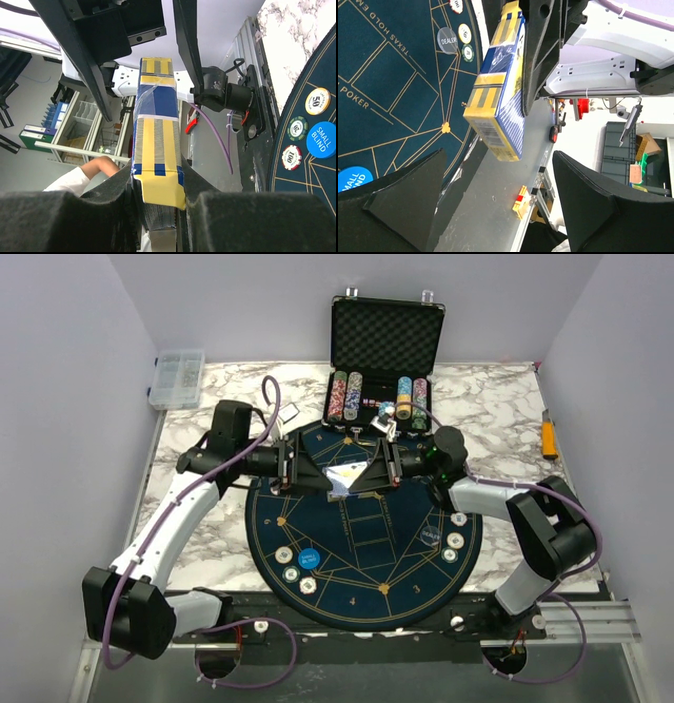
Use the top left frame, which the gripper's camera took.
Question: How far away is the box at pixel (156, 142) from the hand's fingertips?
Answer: It's 6.4 cm.

